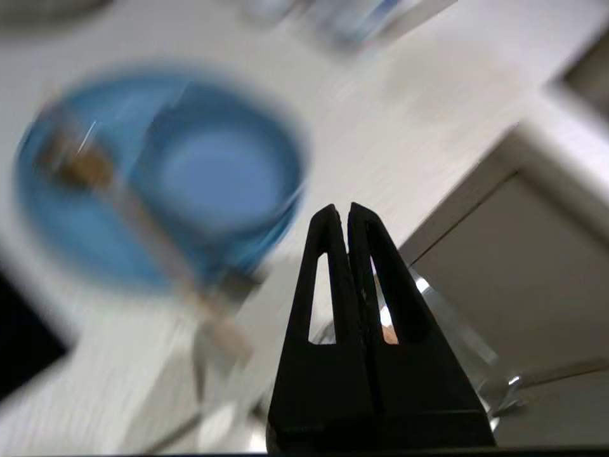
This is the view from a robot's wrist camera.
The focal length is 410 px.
The camera depth at point (170,430) is 24.6 cm.
Point (195,351) sits 27.2 cm from the camera.
Point (160,428) has a depth from the camera of 24.6 cm.
Ranking point (557,310) and point (209,359) by depth, the farther comes out as point (557,310).
The camera's distance to point (25,400) comes out to 23.9 cm.
Point (118,316) lies at roughly 27.2 cm from the camera.
